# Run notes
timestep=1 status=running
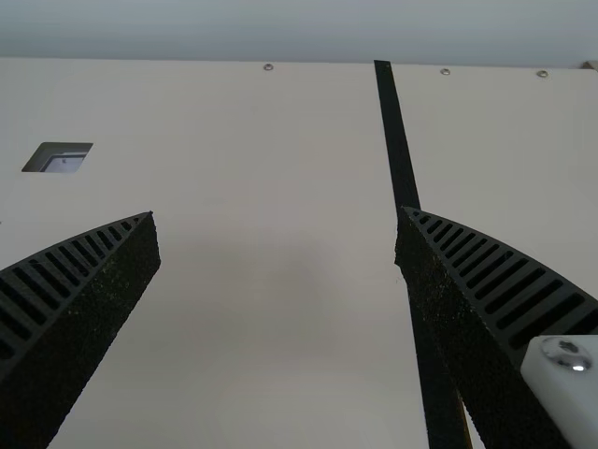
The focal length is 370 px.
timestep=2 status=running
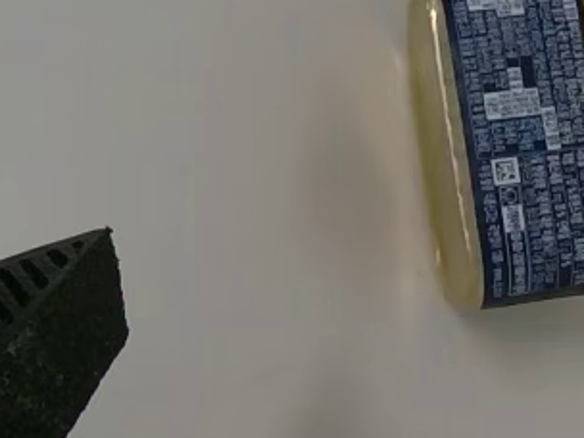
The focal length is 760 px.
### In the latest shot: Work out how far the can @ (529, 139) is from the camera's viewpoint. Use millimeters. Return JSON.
{"answer_mm": 199}

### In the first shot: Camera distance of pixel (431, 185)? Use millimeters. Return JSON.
{"answer_mm": 387}

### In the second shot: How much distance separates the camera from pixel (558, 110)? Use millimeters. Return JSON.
{"answer_mm": 200}

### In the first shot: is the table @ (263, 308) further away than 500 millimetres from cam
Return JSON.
{"answer": false}

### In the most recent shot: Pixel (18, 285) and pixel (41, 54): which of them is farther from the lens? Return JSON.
{"answer": "pixel (41, 54)"}

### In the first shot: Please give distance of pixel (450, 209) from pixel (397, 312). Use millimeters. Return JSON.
{"answer_mm": 133}

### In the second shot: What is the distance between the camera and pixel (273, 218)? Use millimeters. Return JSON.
{"answer_mm": 250}

